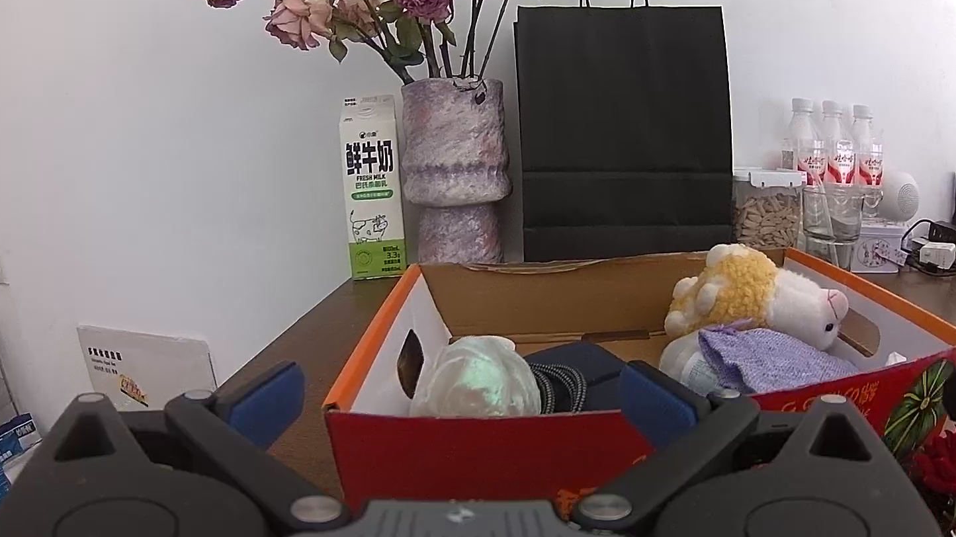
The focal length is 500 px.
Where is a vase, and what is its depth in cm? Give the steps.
Pixel: (453, 163)
Endpoints: (401, 170), (507, 170)
Size in the image = 507 - 401 = 106 px
Physical size: about 12.6 cm
Depth = focal length * physical size / size in the image = 500 * 12.6 / 106 = 59.4 cm
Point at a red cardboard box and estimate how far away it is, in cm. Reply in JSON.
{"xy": [611, 303], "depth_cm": 39.1}
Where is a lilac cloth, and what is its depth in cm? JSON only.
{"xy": [755, 360], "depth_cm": 21.8}
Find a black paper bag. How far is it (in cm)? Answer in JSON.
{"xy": [622, 94], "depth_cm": 53.4}
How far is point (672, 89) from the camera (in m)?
0.518
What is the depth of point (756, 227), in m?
0.534
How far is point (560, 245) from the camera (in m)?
0.568
